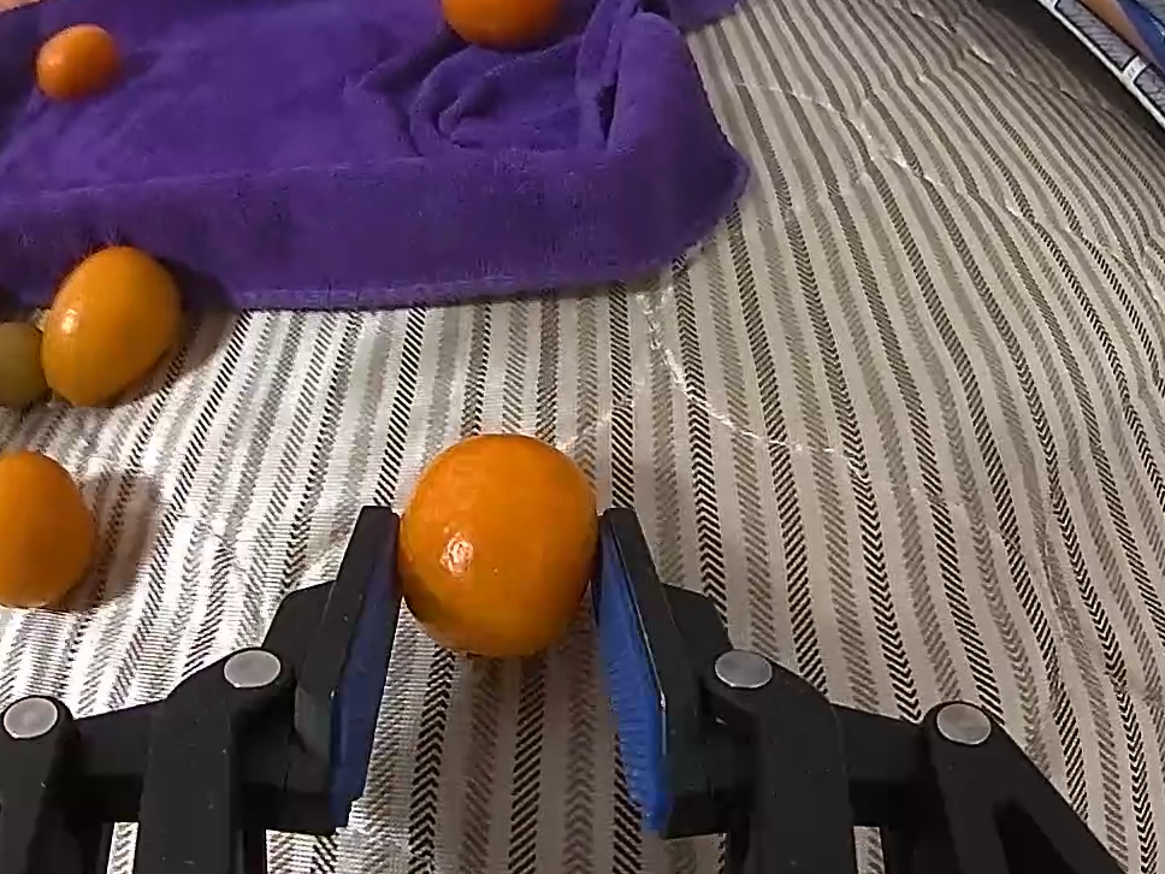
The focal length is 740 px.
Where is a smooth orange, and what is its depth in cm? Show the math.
Position in the image: (498, 518)
Endpoints: (489, 655), (505, 435)
Size in pixels = sqrt((505 - 489)**2 + (655 - 435)**2) = 221 px
Physical size ~ 3.4 cm
Distance from the camera = focal length * physical size / size in pixels = 740 * 3.4 / 221 = 11.4 cm
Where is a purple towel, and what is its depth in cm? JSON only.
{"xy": [299, 137], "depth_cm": 23.2}
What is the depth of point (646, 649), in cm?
8.1
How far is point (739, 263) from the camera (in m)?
0.17
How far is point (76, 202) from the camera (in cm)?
17.1
